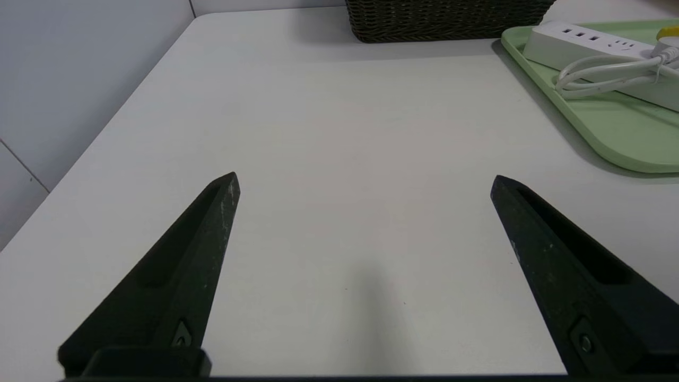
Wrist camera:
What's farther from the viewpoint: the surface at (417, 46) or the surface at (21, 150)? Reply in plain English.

Out of the surface at (417, 46) and the surface at (21, 150), the one further from the camera is the surface at (417, 46).

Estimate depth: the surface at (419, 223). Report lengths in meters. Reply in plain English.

The estimated depth of the surface at (419, 223) from the camera is 0.225 m.

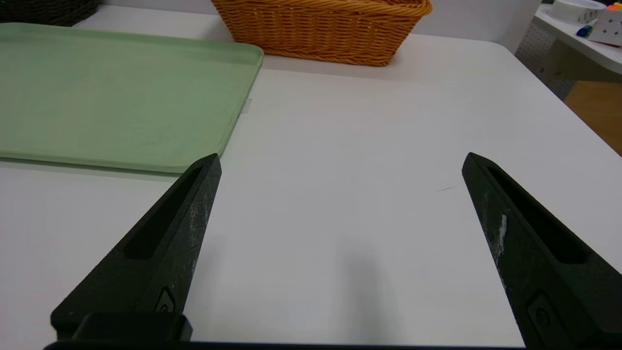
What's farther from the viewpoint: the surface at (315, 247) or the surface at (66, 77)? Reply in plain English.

Out of the surface at (315, 247) and the surface at (66, 77), the one further from the camera is the surface at (66, 77).

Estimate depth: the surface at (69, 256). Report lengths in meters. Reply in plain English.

The estimated depth of the surface at (69, 256) from the camera is 0.198 m.

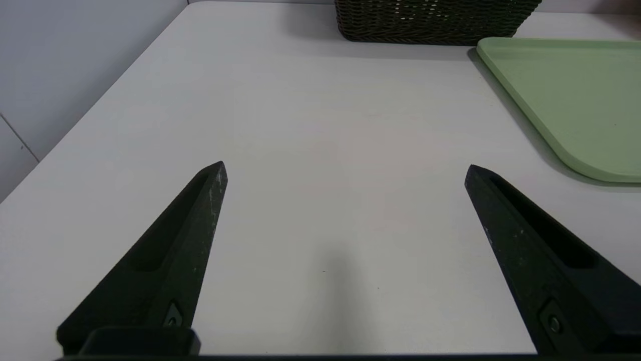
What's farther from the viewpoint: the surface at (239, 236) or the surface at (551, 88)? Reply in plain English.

Out of the surface at (239, 236) and the surface at (551, 88), the one further from the camera is the surface at (551, 88).

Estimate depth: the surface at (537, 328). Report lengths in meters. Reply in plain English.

The estimated depth of the surface at (537, 328) from the camera is 0.083 m.

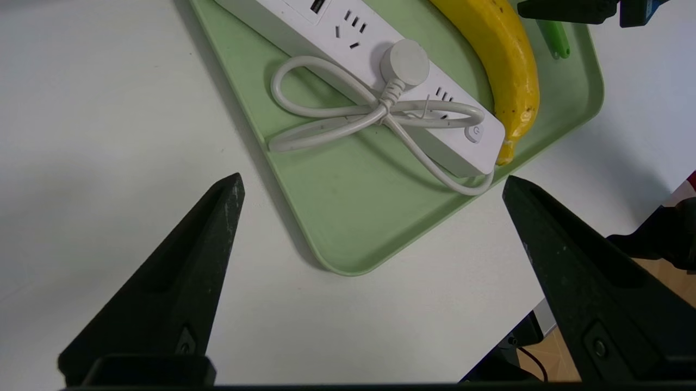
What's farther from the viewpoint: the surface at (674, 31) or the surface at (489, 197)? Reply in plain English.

Out of the surface at (674, 31) and the surface at (489, 197), the one further from the camera is the surface at (674, 31).

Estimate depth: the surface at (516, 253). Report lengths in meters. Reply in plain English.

The estimated depth of the surface at (516, 253) from the camera is 0.339 m.

